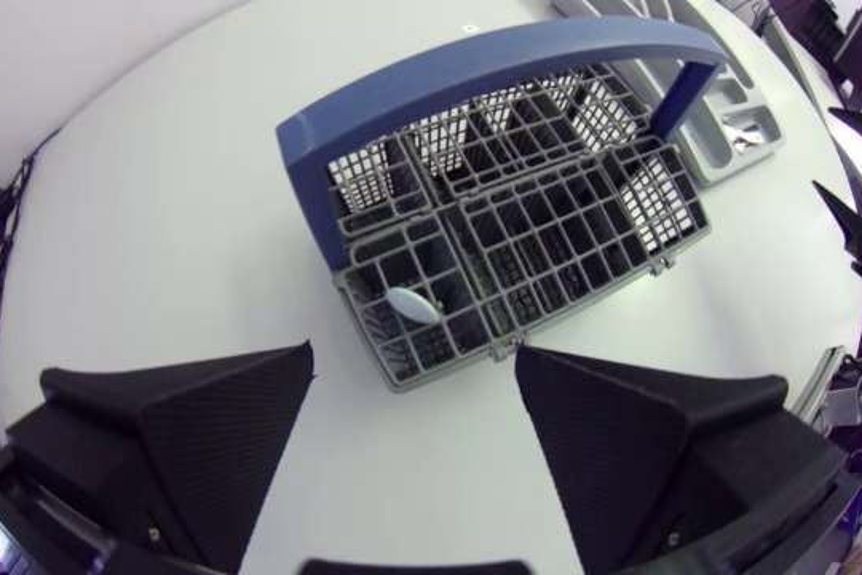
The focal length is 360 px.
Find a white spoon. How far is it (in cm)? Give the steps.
Pixel: (415, 299)
Edges: (386, 291), (441, 319)
Size in pixels = sqrt((441 - 386)^2 + (319 - 291)^2) = 62 px
True size: about 2.6 cm
Depth = focal length * true size / size in pixels = 360 * 2.6 / 62 = 15.1 cm
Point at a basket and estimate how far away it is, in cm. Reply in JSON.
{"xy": [557, 224], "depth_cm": 17.1}
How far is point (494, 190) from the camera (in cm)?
17.7
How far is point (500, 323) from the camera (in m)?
0.17
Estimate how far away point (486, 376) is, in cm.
26.7
